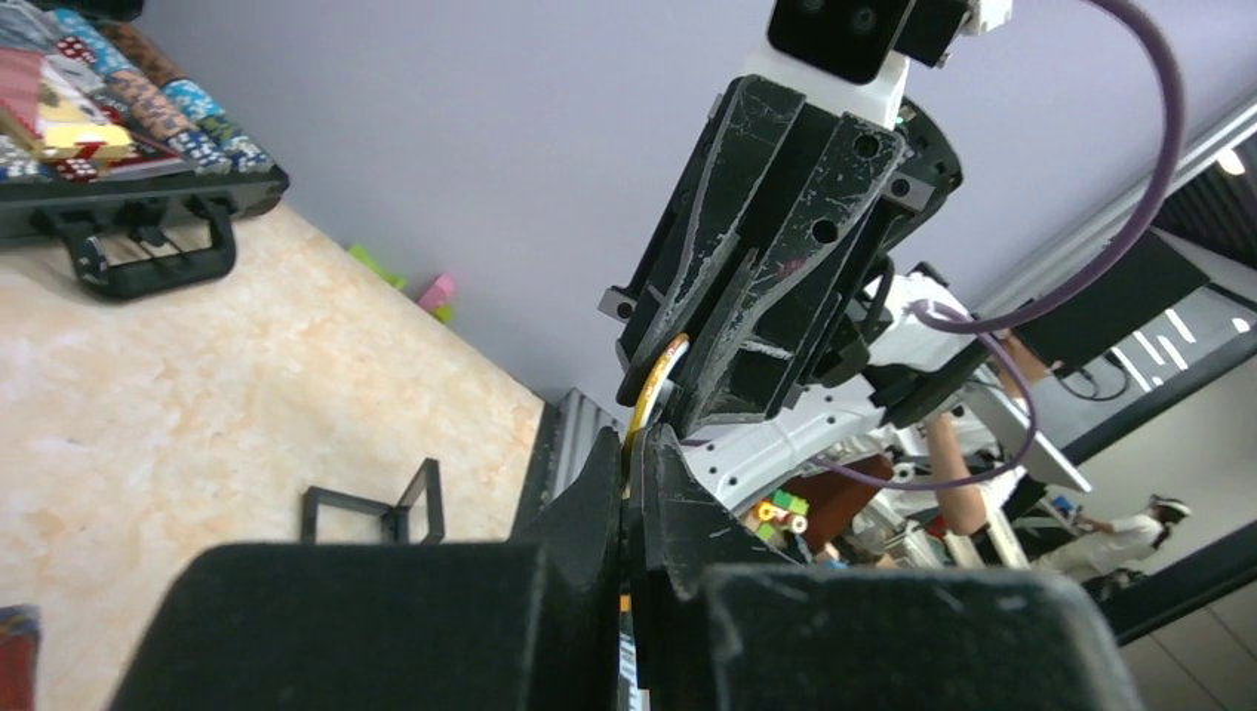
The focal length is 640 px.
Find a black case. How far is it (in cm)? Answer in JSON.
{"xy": [62, 211], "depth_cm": 42.9}
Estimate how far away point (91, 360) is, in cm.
42.4
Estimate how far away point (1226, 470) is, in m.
3.690
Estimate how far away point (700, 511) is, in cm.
9.3
